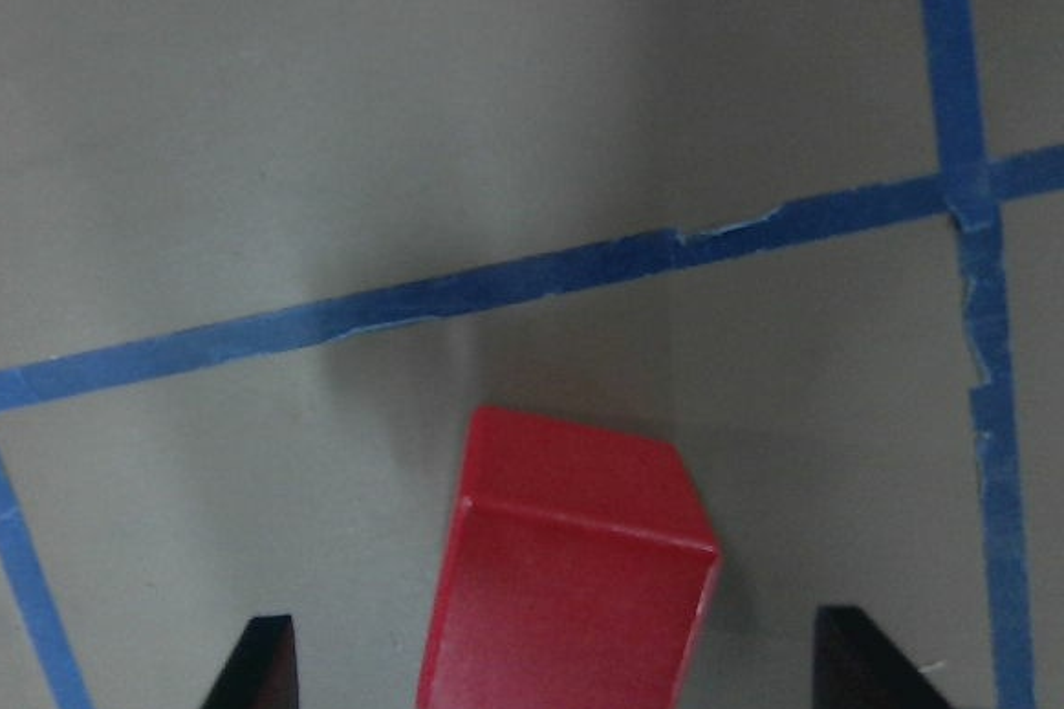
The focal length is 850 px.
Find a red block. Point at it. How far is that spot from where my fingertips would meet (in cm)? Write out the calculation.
Where the fingertips would meet: pixel (548, 630), depth ≈ 16.0 cm
Red block: pixel (581, 556), depth ≈ 15.8 cm
Ahead = object depth - fingertip depth = 15.8 - 16.0 = -0.2 cm
Right of the fingertips ≈ 0.6 cm
Down from the fingertips ≈ -1.5 cm
Total distance = √(ahead² + right² + down²) = √((-0.2)² + 0.6² + (-1.5)²) = 1.6 cm
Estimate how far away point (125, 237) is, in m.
0.194
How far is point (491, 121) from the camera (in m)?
0.184
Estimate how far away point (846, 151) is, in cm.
18.2
